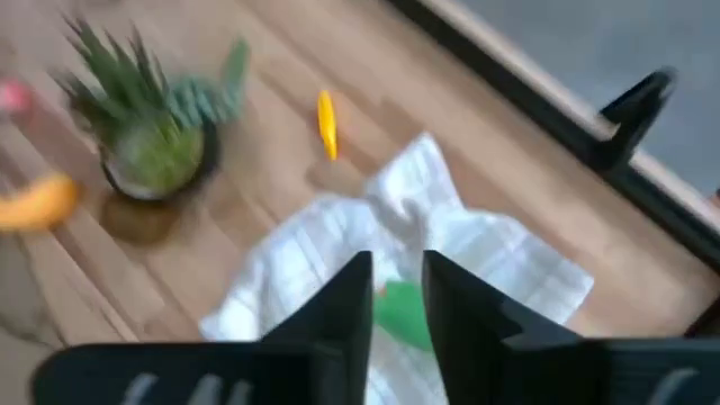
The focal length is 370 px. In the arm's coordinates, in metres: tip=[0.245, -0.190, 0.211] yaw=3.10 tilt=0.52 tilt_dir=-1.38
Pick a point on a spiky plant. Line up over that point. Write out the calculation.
Spiky plant: pixel (143, 111)
Going straight down, the gripper lands at: (412, 259)
Error right in the image ≈ -0.210 m
Error up in the image ≈ 0.114 m
Image right, in the arm's axes = (cos(yaw), sin(yaw)) = (cos(3.10), sin(3.10)) = (-0.999, 0.042)
Image up, in the arm's axes = (-sin(yaw), cos(yaw)) = (-0.042, -0.999)
Move = error right * image right + error up * image up = -0.210 * (-0.999, 0.042) + 0.114 * (-0.042, -0.999) = (0.205, -0.123) m
Target = tip + move = (0.245, -0.190) + (0.205, -0.123) = (0.450, -0.313) m
Length of the move = sqrt(0.205^2 + (-0.123)^2) = 0.239 m
Lined up already (within 0.02 m)? 0.239 >= 0.02, so no
